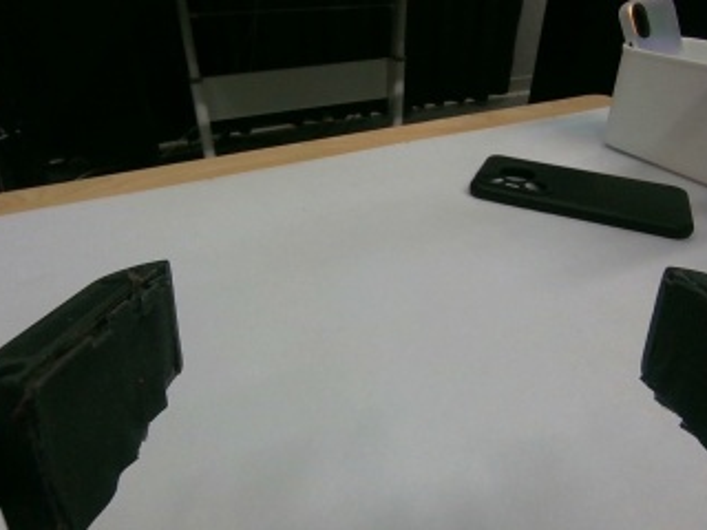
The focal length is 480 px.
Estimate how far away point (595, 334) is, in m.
0.262
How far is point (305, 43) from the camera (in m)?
1.871
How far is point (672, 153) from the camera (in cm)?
42.8
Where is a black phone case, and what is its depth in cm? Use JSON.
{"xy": [615, 202], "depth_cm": 36.9}
